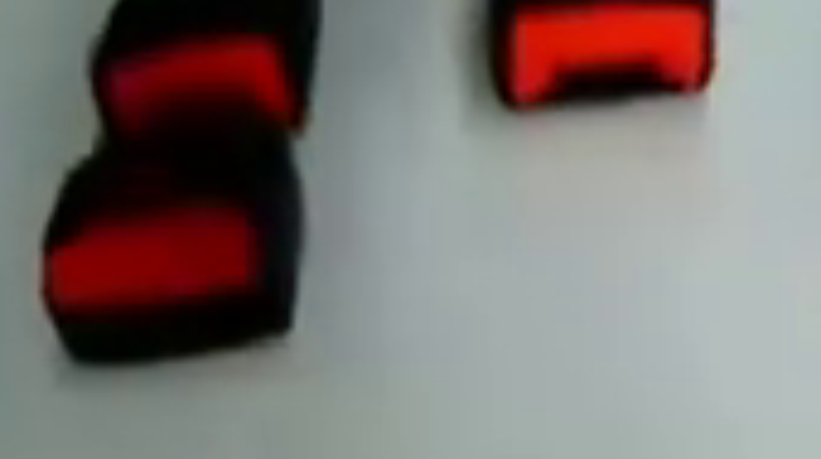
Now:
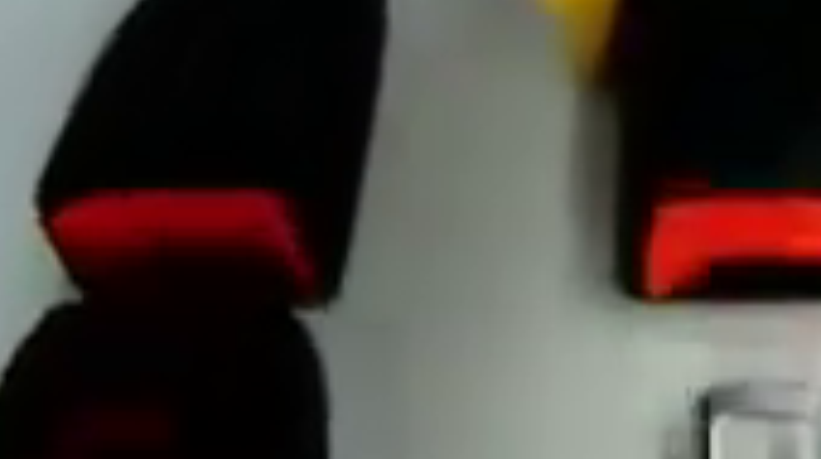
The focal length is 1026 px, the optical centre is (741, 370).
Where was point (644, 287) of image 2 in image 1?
[514, 95]
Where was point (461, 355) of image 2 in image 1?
[395, 168]
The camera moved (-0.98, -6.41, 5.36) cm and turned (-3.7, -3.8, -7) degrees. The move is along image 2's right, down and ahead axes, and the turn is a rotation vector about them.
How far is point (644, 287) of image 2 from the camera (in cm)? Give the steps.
In image 1: (514, 95)
Lens distortion: too large to triangulate
Depth by eye ≈ 16.1 cm
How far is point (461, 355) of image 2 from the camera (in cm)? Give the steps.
In image 1: (395, 168)
Lens distortion: too large to triangulate
Depth by eye ≈ 16.1 cm
